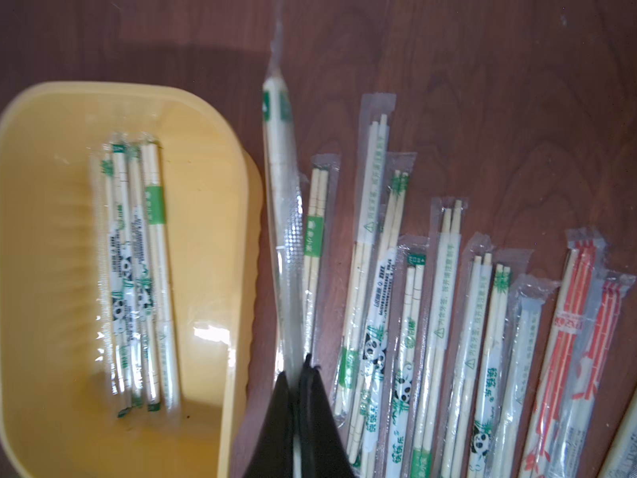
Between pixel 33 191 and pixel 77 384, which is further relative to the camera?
pixel 77 384

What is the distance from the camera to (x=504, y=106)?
6.89 inches

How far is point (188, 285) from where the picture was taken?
0.20 metres

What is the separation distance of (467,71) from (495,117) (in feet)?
0.11

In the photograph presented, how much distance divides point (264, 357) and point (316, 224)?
0.341 ft

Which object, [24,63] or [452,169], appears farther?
[24,63]

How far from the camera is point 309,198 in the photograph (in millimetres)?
191

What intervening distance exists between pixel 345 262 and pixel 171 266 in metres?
0.13

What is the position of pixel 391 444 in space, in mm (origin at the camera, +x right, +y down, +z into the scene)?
(52, 138, 198)

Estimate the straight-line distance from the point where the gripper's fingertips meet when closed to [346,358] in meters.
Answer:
0.11

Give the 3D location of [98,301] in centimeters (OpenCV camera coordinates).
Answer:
(-18.1, 4.8, 21.1)

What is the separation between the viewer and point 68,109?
15.9 centimetres

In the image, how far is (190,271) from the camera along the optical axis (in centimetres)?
20.1

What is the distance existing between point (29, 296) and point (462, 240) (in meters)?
0.29

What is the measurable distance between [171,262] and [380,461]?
211 mm

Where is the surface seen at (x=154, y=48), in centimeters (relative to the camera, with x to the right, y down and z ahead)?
(-12.3, -13.3, 19.3)

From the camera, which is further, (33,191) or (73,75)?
(73,75)

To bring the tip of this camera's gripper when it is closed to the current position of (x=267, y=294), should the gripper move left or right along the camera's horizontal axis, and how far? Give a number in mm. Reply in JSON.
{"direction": "left", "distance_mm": 34}

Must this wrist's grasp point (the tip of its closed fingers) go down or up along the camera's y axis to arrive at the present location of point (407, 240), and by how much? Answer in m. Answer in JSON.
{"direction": "up", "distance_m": 0.049}

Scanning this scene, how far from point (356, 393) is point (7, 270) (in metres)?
0.25

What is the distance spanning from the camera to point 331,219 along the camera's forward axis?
19.1cm

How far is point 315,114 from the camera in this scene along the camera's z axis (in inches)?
7.32

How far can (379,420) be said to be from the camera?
7.83 inches

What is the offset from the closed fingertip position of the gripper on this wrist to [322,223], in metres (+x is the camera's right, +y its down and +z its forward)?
(0.007, -0.060, 0.095)

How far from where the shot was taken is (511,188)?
0.18m
